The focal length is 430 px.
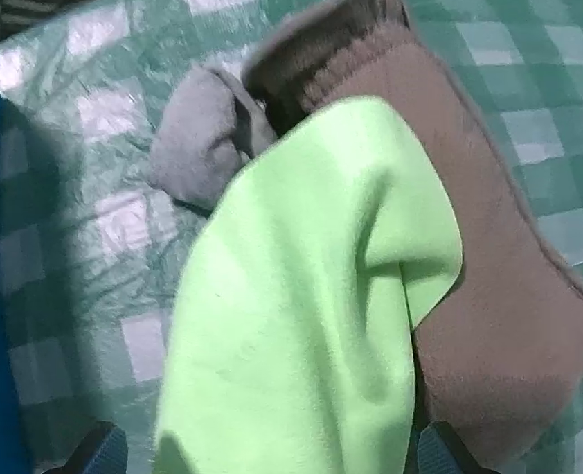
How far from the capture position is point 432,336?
0.13 meters

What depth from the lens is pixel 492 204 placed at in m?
0.13

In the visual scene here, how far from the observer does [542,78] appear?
21.1cm

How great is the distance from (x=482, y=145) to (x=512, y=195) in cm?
2.2

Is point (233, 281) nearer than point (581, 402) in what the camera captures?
Yes

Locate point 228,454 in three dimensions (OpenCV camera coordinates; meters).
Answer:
(-0.019, 0.065, 0.116)

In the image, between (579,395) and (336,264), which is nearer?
(336,264)

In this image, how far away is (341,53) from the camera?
13.1cm

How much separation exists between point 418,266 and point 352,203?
2.8 cm

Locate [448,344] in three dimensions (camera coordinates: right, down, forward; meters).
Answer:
(0.051, 0.033, 0.128)

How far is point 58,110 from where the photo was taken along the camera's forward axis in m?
0.20

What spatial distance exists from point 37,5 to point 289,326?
0.43m

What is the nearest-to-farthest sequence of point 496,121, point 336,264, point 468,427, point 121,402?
1. point 336,264
2. point 468,427
3. point 121,402
4. point 496,121

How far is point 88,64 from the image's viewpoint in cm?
20.2

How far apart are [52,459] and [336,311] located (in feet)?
0.55

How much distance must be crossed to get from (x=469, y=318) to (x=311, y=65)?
96 millimetres

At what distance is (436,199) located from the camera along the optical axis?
0.11 metres

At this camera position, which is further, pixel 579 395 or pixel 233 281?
pixel 579 395

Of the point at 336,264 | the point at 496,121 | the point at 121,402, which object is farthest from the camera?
the point at 496,121

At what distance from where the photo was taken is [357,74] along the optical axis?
131 millimetres

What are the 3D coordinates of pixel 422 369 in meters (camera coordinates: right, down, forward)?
(0.044, 0.043, 0.132)

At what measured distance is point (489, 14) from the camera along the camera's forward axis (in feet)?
0.71

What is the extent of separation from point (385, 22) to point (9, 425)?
0.24m
